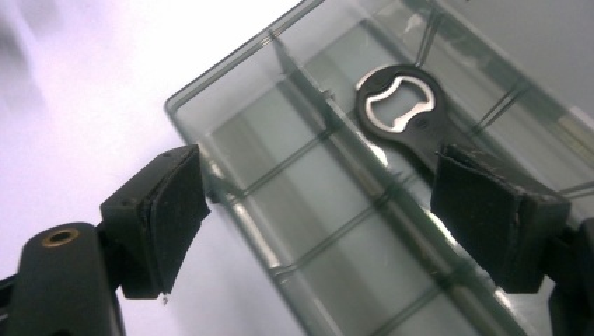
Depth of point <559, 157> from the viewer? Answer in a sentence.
Seen from the camera, point <559, 157> lies at a depth of 150 millimeters.

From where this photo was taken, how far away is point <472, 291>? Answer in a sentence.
Seen from the camera, point <472, 291> lies at a depth of 143 millimeters.

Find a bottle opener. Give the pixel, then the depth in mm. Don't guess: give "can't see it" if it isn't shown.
<395, 105>, 174 millimeters

